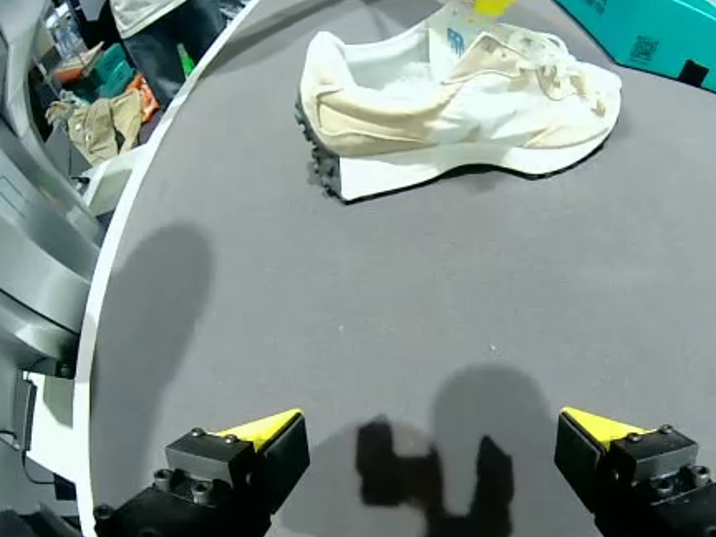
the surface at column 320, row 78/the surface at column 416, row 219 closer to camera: surface at column 320, row 78
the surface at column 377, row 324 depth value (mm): 226
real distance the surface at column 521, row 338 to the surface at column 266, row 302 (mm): 177
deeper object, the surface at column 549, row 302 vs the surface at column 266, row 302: surface at column 266, row 302
